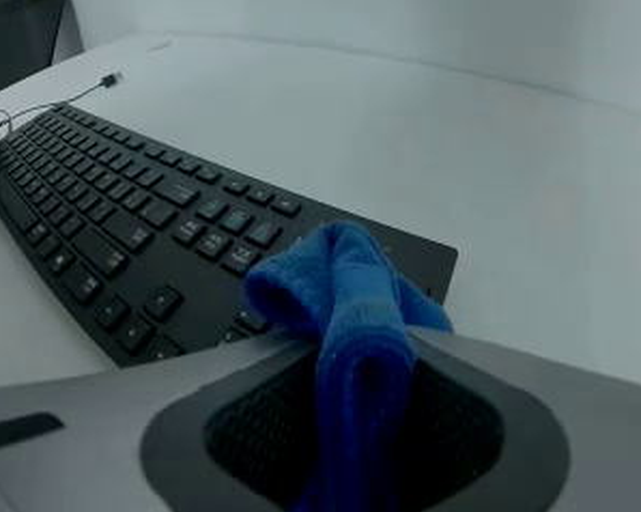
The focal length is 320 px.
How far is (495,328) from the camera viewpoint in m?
0.15

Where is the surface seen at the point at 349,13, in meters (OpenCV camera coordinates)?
(0.035, -0.353, 0.388)

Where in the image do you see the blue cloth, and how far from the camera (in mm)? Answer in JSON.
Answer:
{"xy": [351, 321], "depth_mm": 90}

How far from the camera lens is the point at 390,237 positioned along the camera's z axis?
163 millimetres

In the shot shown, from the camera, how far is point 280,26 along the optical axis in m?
0.46

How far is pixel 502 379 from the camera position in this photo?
71 mm

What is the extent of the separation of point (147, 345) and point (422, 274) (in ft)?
0.41

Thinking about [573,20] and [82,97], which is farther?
[82,97]

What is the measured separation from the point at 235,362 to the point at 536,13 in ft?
1.49

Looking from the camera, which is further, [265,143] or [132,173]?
[265,143]

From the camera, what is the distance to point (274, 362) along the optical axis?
0.09 meters

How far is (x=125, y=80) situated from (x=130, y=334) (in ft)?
1.40

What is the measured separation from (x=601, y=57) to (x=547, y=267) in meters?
0.34

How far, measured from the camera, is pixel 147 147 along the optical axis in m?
0.23

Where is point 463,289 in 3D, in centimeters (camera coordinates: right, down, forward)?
(7.5, 2.0, 16.6)

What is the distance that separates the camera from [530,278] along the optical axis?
0.535 feet

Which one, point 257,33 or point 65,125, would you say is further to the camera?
point 257,33

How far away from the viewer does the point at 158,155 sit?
21.7cm
